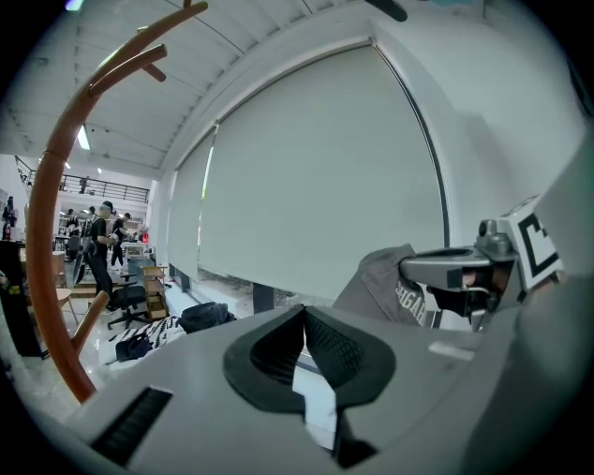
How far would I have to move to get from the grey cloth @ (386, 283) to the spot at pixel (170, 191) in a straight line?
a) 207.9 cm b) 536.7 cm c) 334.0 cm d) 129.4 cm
c)
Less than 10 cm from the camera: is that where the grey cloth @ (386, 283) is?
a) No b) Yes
a)
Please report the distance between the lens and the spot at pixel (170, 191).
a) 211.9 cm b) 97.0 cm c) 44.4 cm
a)
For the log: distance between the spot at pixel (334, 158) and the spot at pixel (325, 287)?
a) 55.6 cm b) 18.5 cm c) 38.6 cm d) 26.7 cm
a)
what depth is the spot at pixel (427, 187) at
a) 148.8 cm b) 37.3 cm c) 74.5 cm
b)
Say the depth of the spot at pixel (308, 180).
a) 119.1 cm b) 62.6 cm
b)
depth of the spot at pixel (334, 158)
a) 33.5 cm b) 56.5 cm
b)
